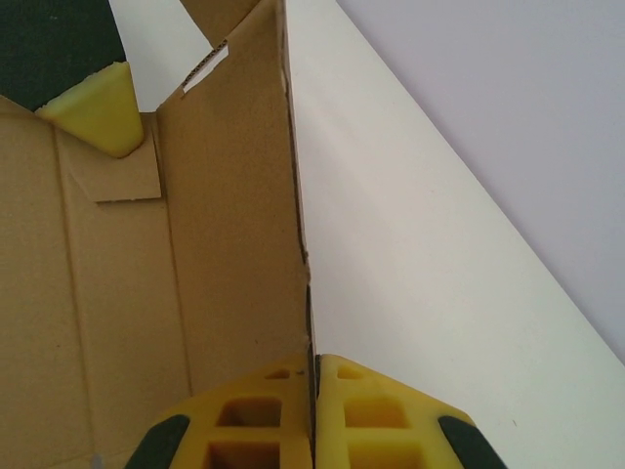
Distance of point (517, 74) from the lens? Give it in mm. 428
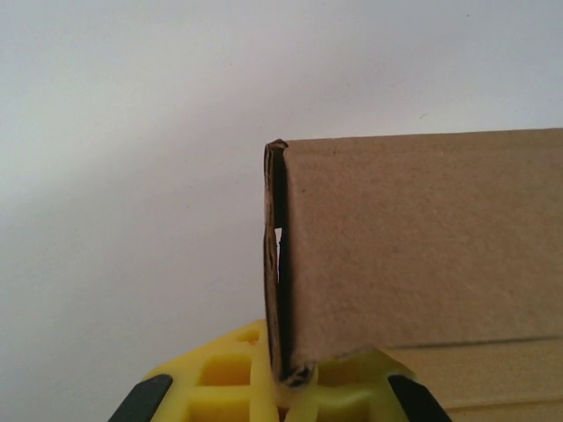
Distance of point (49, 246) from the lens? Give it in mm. 153
